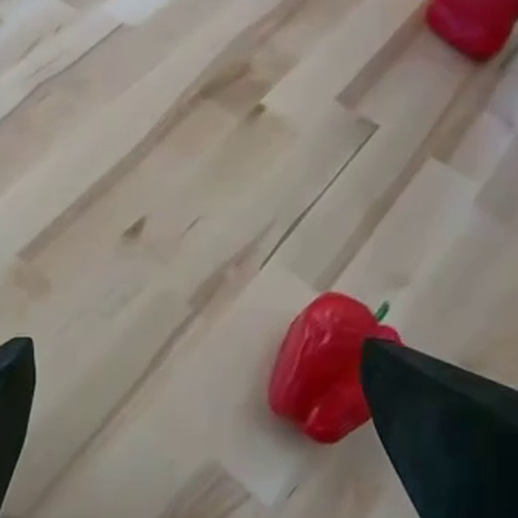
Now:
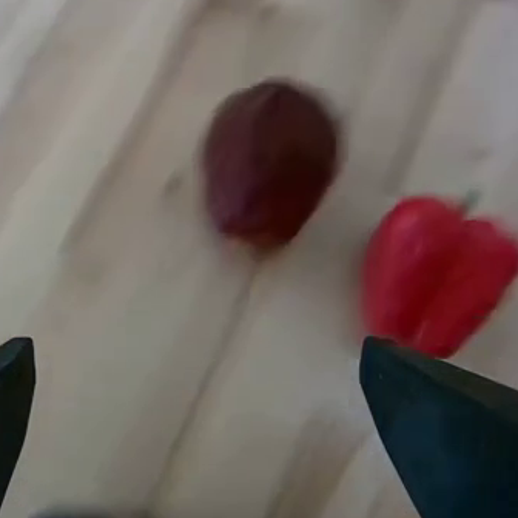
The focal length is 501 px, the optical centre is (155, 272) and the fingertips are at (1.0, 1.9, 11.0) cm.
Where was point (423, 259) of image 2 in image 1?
[329, 350]
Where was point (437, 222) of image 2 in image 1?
[348, 320]
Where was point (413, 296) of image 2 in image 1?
[313, 382]
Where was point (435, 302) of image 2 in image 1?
[329, 393]
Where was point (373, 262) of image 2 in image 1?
[287, 346]
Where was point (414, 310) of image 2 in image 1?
[310, 395]
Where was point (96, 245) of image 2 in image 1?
[50, 264]
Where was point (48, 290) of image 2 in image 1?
out of view
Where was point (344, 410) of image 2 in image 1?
[230, 472]
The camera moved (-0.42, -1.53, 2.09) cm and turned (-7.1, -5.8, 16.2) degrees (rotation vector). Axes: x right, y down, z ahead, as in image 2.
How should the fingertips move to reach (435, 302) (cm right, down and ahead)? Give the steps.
Match in image 1: (329, 393)
Lens distortion: small
Without the rotation = (329, 393) rotated by (7.1, 5.8, -16.2) degrees = (403, 272)
Parallax in x = 403 − 435 = -32 px
Pixels from centre = 403 − 155 = 248 px
Depth = (focal length × move right − pixels from centre × move ahead) ÷ parallax = (501 × (-0.42) − 248 × 2.09) ÷ (-32) = (-210.42 − 518.32) ÷ (-32) = -728.74 ÷ (-32) = 22.8 cm
Right of the camera ≈ 12.9 cm
Down from the camera ≈ 1.4 cm
Offset = (right, down, depth) − fingertips = (12.9, 1.4, 22.8) − (1.0, 1.9, 11.0) = (11.9, -0.5, 11.8) cm
Would the fingertips close on that exact spot? no
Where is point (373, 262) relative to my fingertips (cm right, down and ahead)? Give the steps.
Match in image 1: (287, 346)
Lens distortion: small
Without the rotation = (287, 346) rotated by (7.1, 5.8, -16.2) degrees = (349, 238)
Parallax in x = 349 − 373 = -24 px
Pixels from centre = 349 − 155 = 194 px
Depth = (focal length × move right − pixels from centre × move ahead) ÷ parallax = (501 × (-0.42) − 194 × 2.09) ÷ (-24) = (-210.42 − 405.46) ÷ (-24) = -615.88 ÷ (-24) = 25.7 cm
Right of the camera = (x − centre x) × depth ÷ focal length = (373 − 155) × 25.7 ÷ 501 = 11.2 cm
Down from the camera = (y − centre y) × depth ÷ focal length = (262 − 272) × 25.7 ÷ 501 = -0.5 cm
Offset = (right, down, depth) − fingertips = (11.2, -0.5, 25.7) − (1.0, 1.9, 11.0) = (10.2, -2.4, 14.7) cm
Would the fingertips close on that exact spot? no
